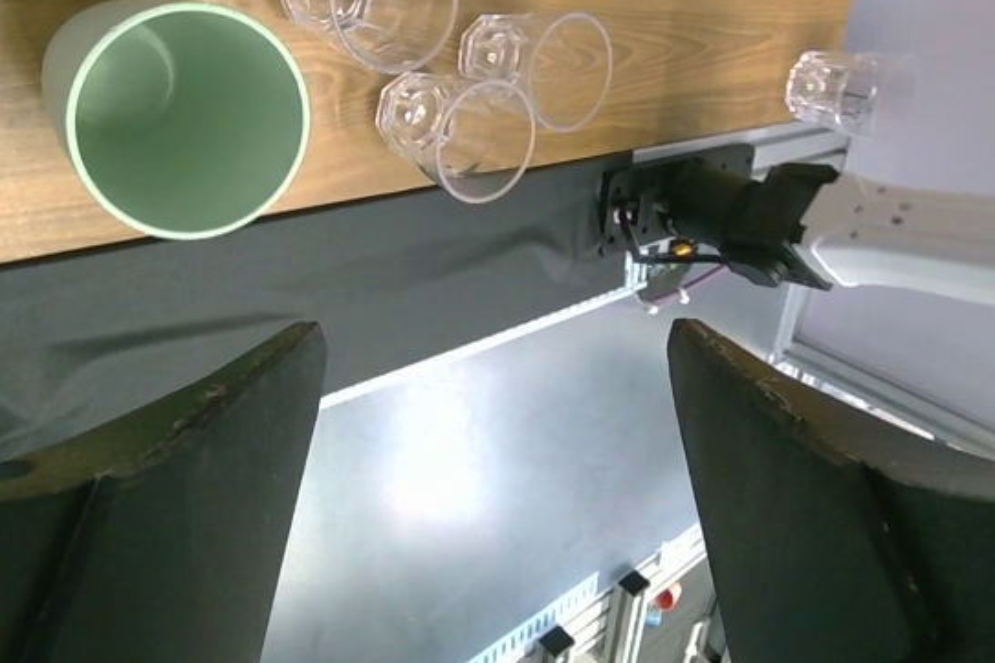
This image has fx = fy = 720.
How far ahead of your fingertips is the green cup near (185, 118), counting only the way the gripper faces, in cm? Around 16.2 cm.
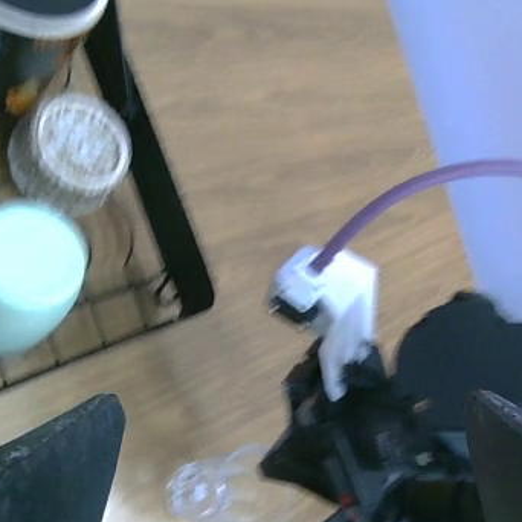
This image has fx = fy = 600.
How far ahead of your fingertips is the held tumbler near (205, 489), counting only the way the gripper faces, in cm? Around 12.0 cm.
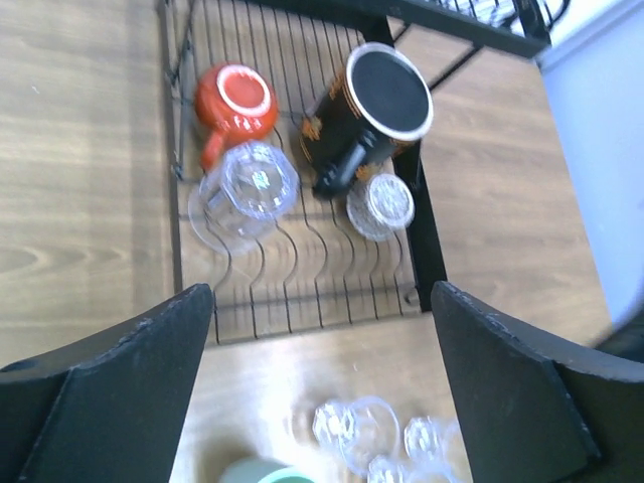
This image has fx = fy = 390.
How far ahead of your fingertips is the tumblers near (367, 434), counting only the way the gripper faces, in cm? Around 3.0 cm.
